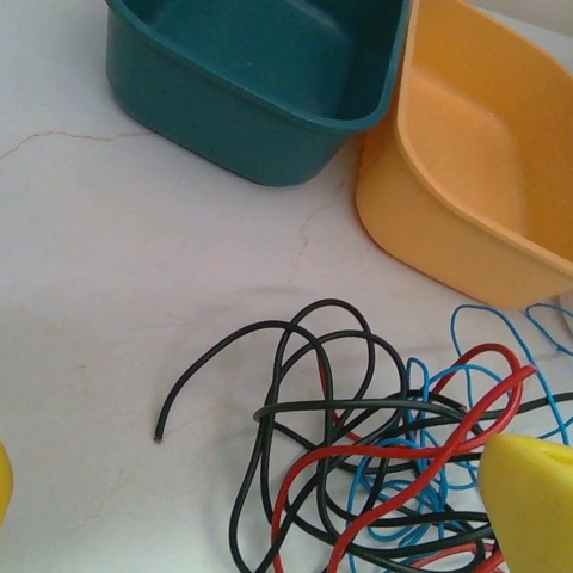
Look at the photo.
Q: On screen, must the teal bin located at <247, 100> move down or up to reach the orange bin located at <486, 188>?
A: down
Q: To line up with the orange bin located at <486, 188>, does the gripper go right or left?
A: right
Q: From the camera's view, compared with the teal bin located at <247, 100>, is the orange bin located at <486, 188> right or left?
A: right
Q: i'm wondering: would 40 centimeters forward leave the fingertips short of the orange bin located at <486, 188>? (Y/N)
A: N
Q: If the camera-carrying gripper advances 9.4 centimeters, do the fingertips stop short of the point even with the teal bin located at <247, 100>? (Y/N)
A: Y
